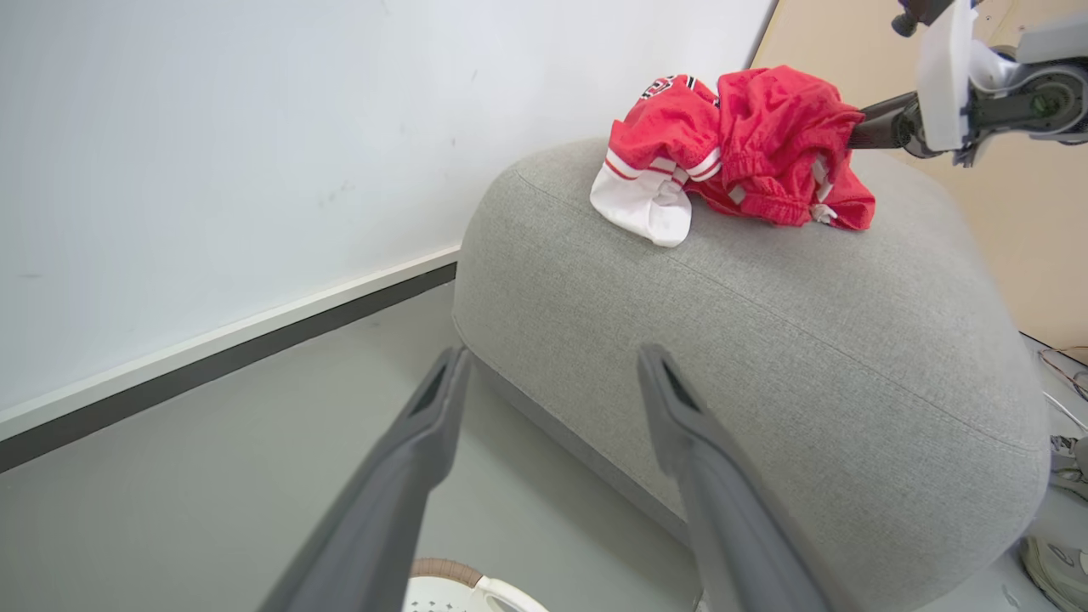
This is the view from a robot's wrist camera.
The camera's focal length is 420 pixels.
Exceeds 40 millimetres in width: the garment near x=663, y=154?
Yes.

